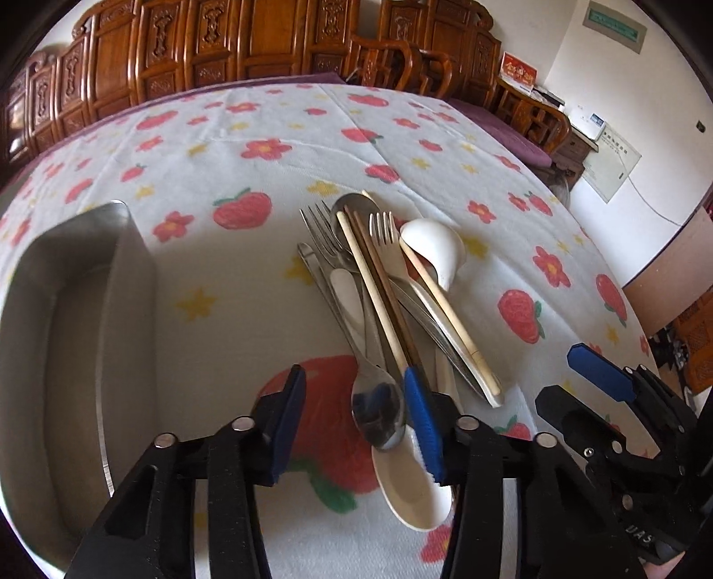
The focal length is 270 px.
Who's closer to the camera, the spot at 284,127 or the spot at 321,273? The spot at 321,273.
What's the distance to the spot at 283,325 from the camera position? 6.0 inches.
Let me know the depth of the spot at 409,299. 6.8 inches.
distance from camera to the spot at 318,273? 6.9 inches.
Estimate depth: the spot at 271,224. 7.6 inches.
